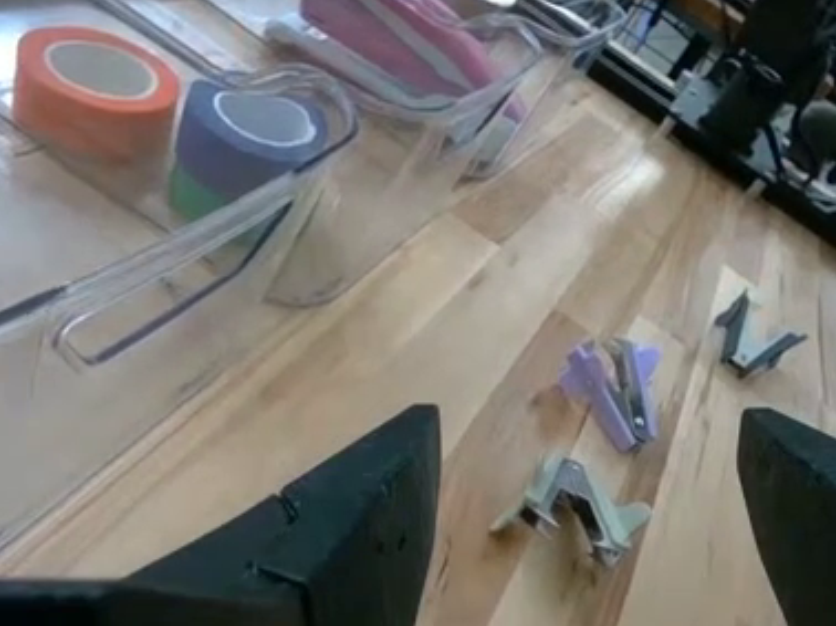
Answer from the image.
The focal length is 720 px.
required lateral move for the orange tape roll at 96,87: left
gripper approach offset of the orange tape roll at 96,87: 0.21 m
